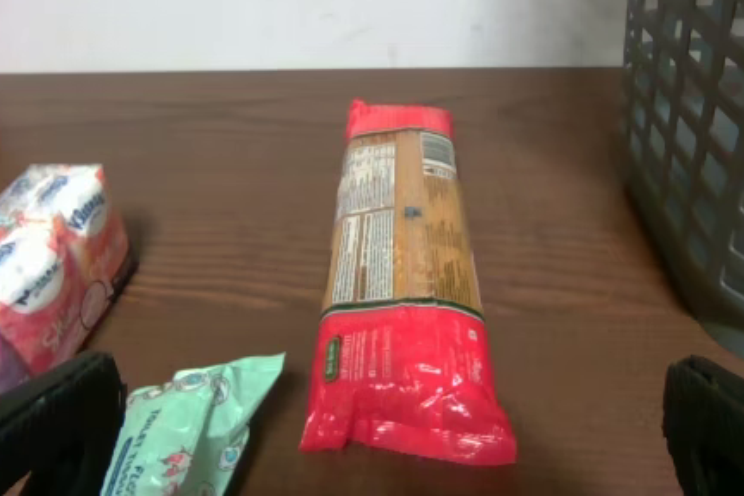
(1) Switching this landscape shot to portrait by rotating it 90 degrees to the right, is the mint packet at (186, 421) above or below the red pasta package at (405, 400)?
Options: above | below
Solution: above
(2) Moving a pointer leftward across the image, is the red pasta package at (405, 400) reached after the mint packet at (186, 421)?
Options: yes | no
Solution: no
